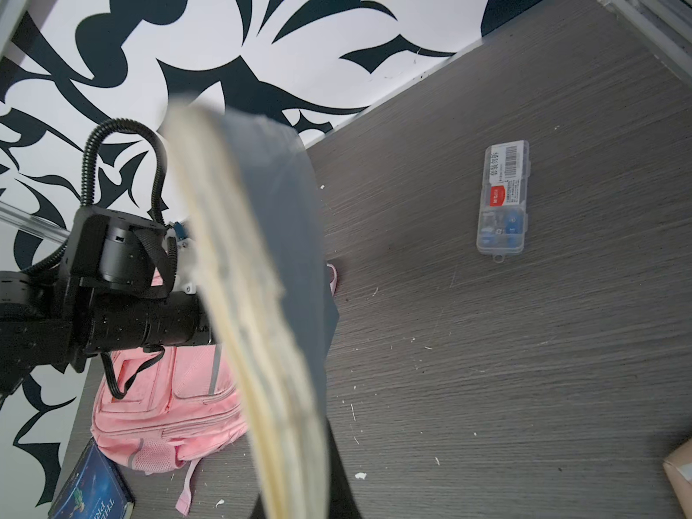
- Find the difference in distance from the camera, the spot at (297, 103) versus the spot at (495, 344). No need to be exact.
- Something like 0.23 metres.
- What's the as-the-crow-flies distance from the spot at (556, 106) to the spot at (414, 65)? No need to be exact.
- ~0.23 metres
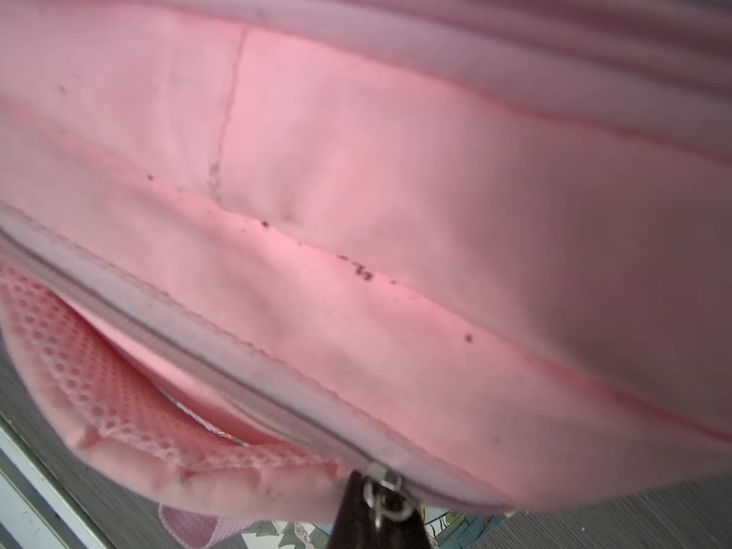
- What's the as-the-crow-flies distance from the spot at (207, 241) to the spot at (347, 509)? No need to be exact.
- ~0.06 metres
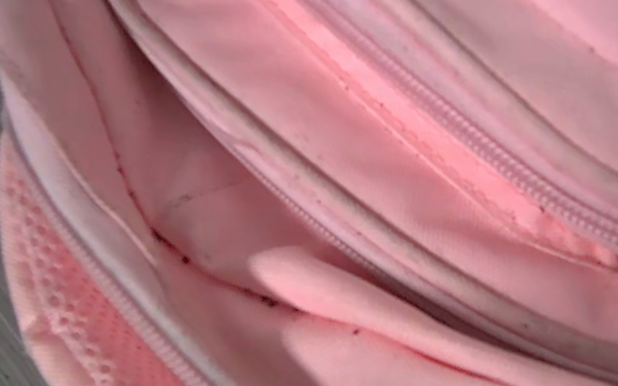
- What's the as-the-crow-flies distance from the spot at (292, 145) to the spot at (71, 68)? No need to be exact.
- ~0.06 metres
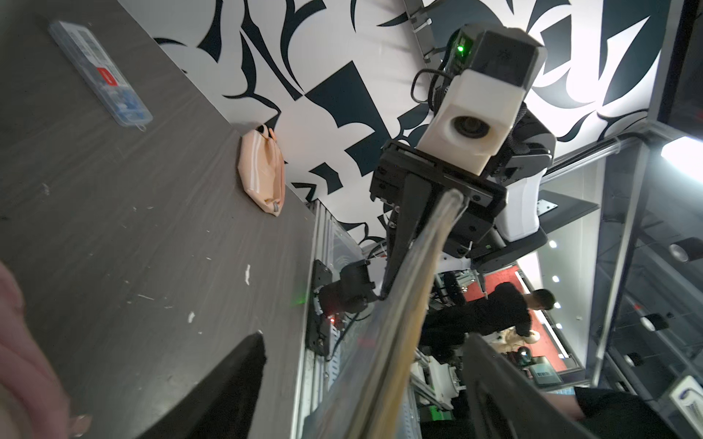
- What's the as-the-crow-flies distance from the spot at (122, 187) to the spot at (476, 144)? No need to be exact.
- ~0.40 metres
